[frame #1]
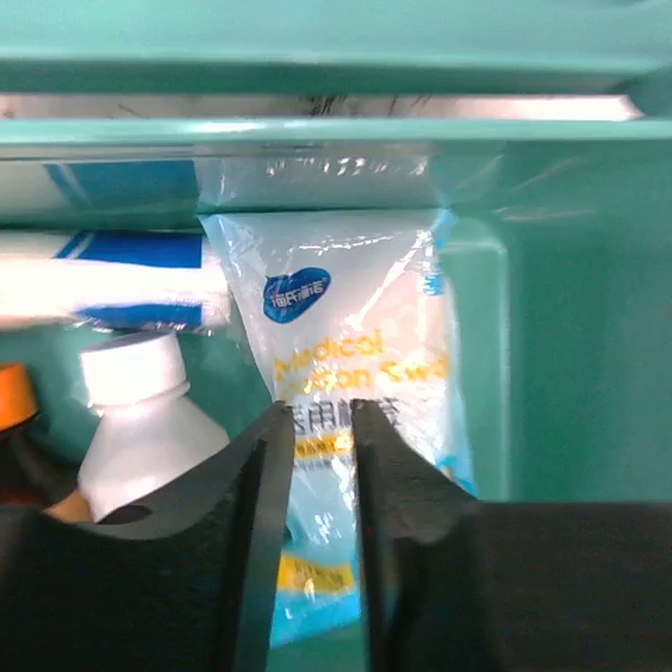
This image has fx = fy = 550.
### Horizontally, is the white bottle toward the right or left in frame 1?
left

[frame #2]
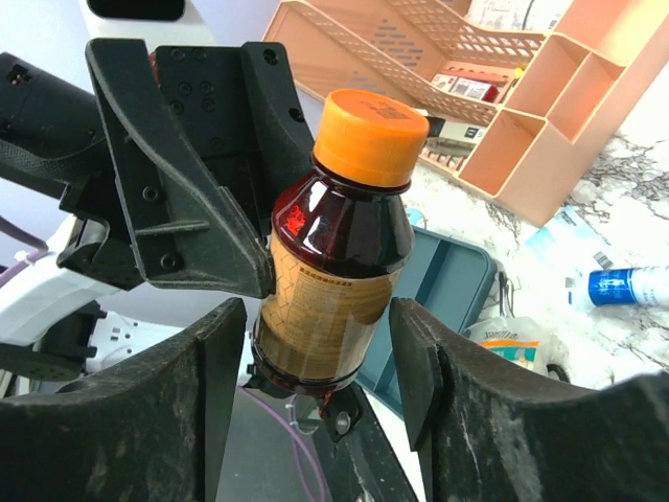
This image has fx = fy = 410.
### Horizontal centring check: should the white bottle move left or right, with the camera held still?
left

